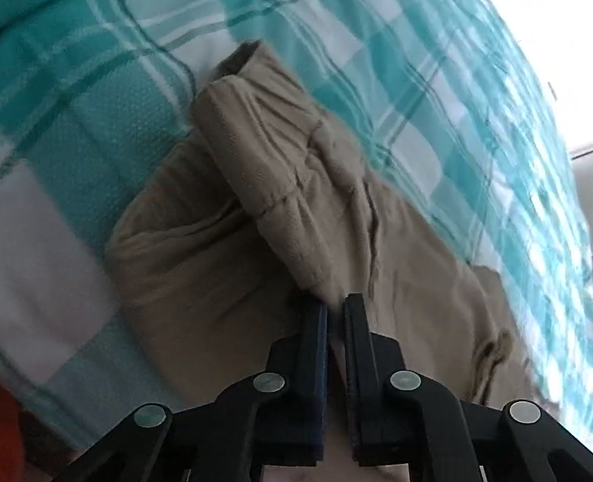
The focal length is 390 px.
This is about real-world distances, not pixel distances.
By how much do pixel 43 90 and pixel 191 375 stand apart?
128 millimetres

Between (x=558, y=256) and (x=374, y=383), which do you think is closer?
(x=374, y=383)

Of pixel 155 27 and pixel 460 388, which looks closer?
pixel 155 27

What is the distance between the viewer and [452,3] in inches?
28.28

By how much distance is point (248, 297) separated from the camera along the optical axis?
153 millimetres

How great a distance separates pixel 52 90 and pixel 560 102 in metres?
2.59

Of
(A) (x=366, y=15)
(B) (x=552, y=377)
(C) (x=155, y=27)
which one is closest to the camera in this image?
(C) (x=155, y=27)

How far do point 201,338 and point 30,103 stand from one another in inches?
4.54

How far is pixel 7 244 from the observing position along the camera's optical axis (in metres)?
0.12

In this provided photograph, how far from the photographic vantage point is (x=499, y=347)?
30.0 centimetres

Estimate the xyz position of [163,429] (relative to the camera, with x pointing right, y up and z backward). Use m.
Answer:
(-0.029, -0.041, -0.072)

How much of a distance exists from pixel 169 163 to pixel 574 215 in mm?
1301

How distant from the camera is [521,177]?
25.00 inches

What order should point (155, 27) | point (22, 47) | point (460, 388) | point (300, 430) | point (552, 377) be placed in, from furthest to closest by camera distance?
point (552, 377), point (460, 388), point (155, 27), point (22, 47), point (300, 430)

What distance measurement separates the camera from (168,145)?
0.504 feet

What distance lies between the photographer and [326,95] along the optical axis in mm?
289

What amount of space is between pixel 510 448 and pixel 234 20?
0.865ft

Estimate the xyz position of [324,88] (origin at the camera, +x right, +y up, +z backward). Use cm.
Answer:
(2.1, 12.1, -29.0)

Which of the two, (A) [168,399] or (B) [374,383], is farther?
(A) [168,399]

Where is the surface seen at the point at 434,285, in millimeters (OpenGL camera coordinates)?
(109, -37, -291)

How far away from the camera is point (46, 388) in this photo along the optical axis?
14.0 cm

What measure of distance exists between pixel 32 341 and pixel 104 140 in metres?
0.09

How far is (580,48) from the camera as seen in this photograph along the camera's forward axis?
1580 millimetres
